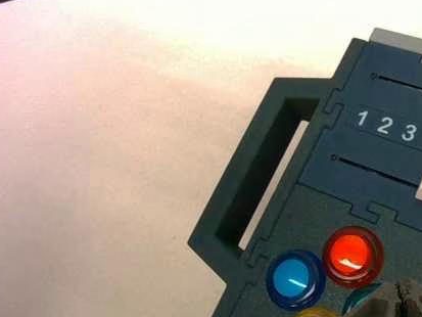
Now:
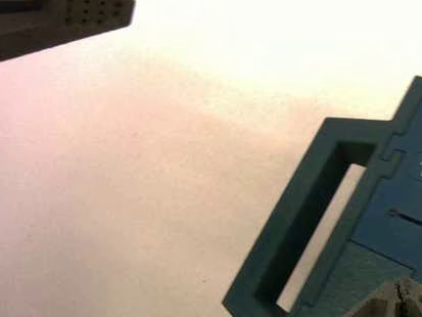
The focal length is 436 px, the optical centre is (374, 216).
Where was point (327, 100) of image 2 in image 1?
[282, 67]
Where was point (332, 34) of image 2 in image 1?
[285, 4]
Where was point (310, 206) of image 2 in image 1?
[263, 156]
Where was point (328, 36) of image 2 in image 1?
[281, 6]
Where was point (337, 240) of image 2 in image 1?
[287, 184]
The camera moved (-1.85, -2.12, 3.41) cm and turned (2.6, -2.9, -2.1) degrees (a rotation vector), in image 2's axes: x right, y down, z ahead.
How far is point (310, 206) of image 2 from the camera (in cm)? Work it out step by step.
Match in image 1: (263, 156)
Lens distortion: small
Corrected for the turn = (263, 156) rotated by (-2.6, 2.9, 2.1) degrees = (289, 173)
Parallax in y = 173 - 206 = -33 px
Pixels from centre = 173 - 216 = -43 px
Depth = (focal length * move down - pixels from centre * move ahead) / parallax = (436 * (-2.12) - (-43) * 3.41) / (-33) = (-924.32 - (-146.63)) / (-33) = -777.69 / (-33) = 23.6 cm
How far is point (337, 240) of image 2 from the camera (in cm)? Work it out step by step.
Match in image 1: (287, 184)
Lens distortion: small
Corrected for the turn = (287, 184) rotated by (-2.6, 2.9, 2.1) degrees = (311, 201)
Parallax in y = 201 - 240 = -39 px
Pixels from centre = 201 - 216 = -15 px
Depth = (focal length * move down - pixels from centre * move ahead) / parallax = (436 * (-2.12) - (-15) * 3.41) / (-39) = (-924.32 - (-51.15)) / (-39) = -873.17 / (-39) = 22.4 cm
